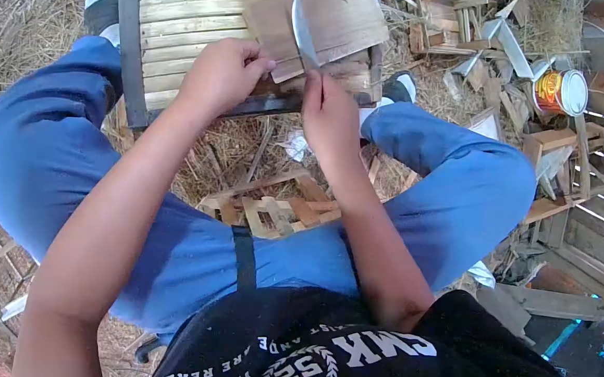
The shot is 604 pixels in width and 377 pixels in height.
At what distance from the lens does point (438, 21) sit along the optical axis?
88.1 cm

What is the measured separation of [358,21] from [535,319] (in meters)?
1.709

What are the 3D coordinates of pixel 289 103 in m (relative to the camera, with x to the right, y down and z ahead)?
(-0.019, -0.123, 0.452)

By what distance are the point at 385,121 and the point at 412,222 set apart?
33.2 cm

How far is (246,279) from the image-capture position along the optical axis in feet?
1.373

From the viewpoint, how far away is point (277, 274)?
437mm

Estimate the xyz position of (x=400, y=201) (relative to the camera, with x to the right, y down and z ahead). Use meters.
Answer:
(0.165, 0.023, 0.522)

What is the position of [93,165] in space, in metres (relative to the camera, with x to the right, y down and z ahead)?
(-0.228, -0.021, 0.295)

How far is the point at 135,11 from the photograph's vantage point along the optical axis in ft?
1.116

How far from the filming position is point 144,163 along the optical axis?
10.07 inches

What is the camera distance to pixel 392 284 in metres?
0.389

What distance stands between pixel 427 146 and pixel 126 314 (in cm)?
60.3

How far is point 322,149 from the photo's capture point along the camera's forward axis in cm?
39.1

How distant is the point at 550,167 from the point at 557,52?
521 mm

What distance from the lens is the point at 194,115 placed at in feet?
0.928

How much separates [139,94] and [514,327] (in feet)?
5.765

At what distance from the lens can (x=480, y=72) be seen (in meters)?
0.985
